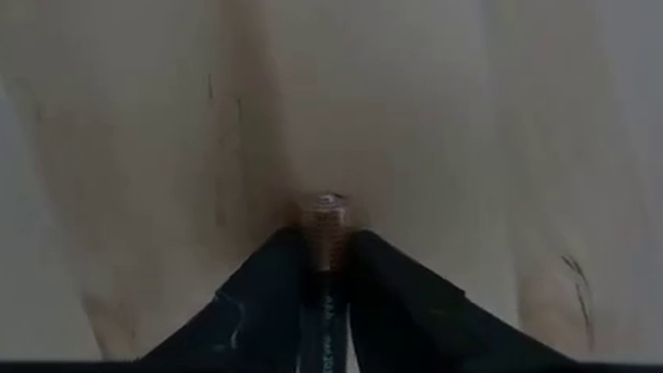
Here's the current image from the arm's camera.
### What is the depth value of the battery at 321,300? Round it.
Maybe 0.09 m.

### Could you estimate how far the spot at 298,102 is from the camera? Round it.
I'd estimate 0.08 m.

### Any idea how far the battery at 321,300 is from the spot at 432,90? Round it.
approx 0.04 m

